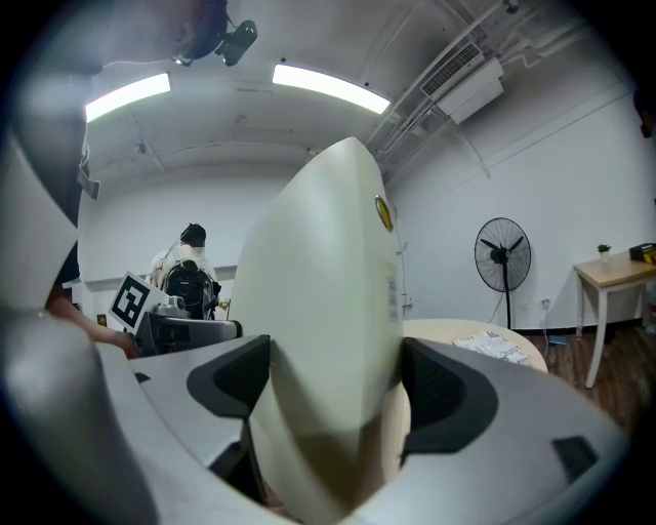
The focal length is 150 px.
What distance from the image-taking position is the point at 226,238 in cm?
174.9

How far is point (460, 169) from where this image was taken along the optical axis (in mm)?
1550

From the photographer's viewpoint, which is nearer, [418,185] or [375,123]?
[375,123]

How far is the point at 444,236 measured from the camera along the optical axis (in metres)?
1.965

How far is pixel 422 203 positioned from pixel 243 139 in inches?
110.77

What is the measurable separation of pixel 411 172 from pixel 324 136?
1590 millimetres

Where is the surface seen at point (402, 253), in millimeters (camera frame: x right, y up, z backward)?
(1357, 162, -2750)

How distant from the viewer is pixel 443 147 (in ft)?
5.512

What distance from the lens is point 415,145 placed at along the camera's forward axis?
6.606 feet

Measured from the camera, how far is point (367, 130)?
1911 millimetres

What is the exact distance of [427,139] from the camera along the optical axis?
1.810m

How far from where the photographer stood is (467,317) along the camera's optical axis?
1.672 meters

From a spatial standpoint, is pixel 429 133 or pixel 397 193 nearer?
pixel 429 133

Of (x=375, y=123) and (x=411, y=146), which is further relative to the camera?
(x=411, y=146)

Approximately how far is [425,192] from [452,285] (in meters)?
1.512

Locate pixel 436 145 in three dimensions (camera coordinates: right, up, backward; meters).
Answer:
(1.645, 1.823, -1.773)

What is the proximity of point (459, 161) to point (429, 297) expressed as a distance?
6.937ft
